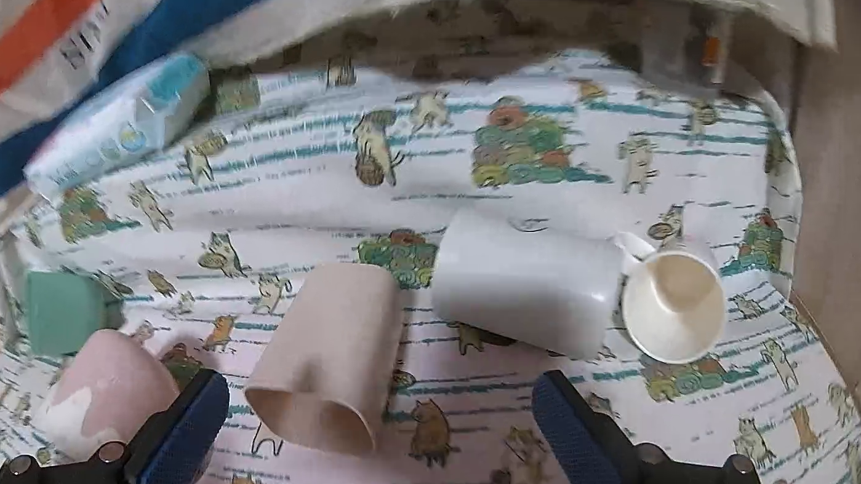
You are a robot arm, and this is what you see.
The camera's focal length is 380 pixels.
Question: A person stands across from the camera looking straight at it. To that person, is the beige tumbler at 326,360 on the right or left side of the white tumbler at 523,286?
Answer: right

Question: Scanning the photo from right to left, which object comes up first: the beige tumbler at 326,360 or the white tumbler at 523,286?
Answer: the white tumbler

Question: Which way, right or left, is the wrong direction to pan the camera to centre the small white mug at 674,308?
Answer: left

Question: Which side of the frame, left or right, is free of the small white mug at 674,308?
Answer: left

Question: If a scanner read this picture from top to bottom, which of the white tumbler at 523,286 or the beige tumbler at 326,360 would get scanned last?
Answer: the beige tumbler

